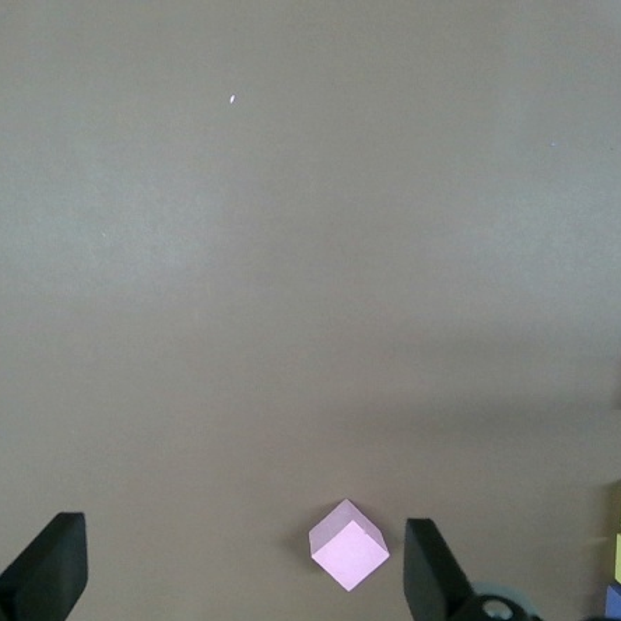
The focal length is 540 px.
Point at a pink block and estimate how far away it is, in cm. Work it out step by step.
Location: (348, 546)
Edges: (323, 519), (371, 573)
Size in the image = √((371 - 323)² + (573 - 519)²) = 72 px
True size ≈ 8.0 cm
Distance from the camera = focal length · true size / size in the image = 540 · 8.0 / 72 = 60.0 cm
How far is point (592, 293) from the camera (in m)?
0.62
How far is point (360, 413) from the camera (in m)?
0.64
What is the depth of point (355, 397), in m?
0.64
